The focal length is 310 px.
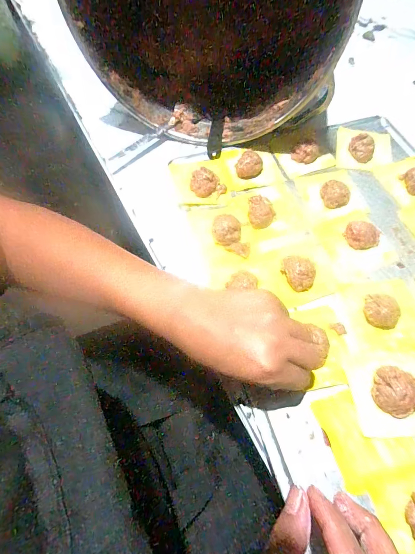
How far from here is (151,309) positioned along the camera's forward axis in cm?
26.3

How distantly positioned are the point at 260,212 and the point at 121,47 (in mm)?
282

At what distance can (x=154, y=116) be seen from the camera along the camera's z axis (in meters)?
0.451

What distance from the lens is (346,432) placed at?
0.877ft

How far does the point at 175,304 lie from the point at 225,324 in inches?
1.83

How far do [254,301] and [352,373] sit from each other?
131mm

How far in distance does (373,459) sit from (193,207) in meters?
0.312

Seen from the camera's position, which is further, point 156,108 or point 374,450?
point 156,108

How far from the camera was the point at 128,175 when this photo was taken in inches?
16.67

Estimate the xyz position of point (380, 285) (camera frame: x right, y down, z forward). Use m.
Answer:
(0.187, 0.009, 0.334)

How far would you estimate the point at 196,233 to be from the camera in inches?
14.61

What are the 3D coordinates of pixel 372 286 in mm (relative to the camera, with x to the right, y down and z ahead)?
(178, 10, 333)

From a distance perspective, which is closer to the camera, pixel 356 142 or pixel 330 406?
pixel 330 406

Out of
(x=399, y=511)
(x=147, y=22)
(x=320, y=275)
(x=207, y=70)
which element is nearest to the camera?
(x=399, y=511)

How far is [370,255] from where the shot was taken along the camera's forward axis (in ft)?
1.158

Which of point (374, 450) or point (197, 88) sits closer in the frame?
point (374, 450)

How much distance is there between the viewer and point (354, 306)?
32.2cm

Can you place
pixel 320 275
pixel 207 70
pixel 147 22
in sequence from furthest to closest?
pixel 207 70 > pixel 147 22 > pixel 320 275

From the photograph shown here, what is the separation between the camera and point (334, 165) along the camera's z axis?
42.8cm

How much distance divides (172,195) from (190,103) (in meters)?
0.163

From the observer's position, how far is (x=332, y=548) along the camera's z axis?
0.520ft

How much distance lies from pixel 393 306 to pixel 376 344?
4.1cm

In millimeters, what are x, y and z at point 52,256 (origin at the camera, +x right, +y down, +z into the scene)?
(-140, -18, 280)
